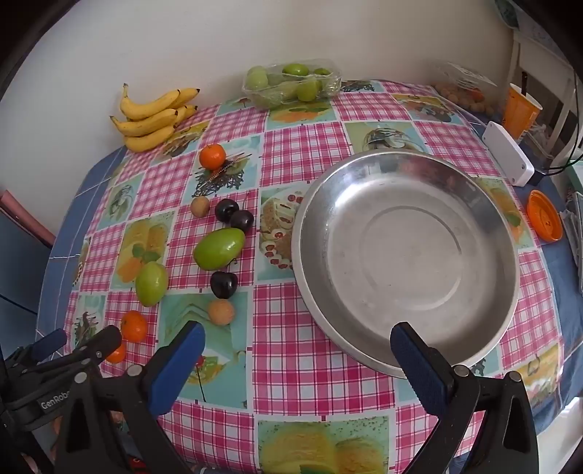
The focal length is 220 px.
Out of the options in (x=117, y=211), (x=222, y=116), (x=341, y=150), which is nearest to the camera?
(x=341, y=150)

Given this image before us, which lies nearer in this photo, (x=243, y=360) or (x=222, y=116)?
(x=243, y=360)

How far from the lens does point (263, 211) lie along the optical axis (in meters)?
0.253

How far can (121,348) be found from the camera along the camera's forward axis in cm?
19.6

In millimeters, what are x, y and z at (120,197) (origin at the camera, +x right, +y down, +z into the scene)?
(-356, -120, 340)

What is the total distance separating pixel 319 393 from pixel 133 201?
418 millimetres

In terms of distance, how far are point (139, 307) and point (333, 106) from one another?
1.421 feet

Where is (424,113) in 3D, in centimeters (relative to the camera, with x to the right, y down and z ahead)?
(23.0, -25.7, 29.0)

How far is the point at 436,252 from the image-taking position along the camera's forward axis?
0.197 metres

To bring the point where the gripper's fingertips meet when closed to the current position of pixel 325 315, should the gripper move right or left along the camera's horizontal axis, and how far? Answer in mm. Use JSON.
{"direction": "right", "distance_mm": 22}

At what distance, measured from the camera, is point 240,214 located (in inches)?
9.19

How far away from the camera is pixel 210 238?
8.32 inches

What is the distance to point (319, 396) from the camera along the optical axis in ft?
0.533

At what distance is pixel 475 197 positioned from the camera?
0.187 meters

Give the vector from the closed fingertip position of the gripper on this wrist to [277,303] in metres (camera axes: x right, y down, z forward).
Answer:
(-0.018, 0.007, 0.076)

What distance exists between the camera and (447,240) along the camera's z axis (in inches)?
7.83

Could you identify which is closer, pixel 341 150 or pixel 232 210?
pixel 232 210

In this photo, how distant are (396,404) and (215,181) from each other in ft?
1.120

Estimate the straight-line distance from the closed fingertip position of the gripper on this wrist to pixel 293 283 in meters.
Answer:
0.082

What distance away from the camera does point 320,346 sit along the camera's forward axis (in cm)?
18.1

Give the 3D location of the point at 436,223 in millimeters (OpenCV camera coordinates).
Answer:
(154, -36, 208)

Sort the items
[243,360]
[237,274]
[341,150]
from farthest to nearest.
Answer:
[341,150] → [237,274] → [243,360]

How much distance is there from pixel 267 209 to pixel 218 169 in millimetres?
124

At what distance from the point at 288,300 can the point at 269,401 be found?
0.095m

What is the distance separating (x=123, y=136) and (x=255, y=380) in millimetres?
609

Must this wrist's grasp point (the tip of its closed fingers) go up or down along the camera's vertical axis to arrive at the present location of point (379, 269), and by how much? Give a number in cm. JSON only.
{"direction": "up", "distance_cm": 2.5}

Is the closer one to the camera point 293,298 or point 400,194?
point 293,298
